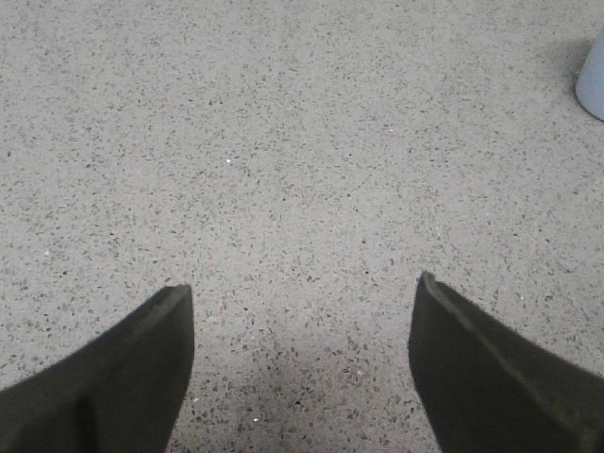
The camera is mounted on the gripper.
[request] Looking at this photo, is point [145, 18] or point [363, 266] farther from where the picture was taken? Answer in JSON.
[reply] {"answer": "point [145, 18]"}
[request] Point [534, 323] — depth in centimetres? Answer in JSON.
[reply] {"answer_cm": 25.7}
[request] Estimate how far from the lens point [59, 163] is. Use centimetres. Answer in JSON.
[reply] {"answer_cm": 28.5}
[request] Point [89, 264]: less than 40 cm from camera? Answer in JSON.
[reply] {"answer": true}
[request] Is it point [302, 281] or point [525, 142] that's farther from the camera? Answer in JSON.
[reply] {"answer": "point [525, 142]"}
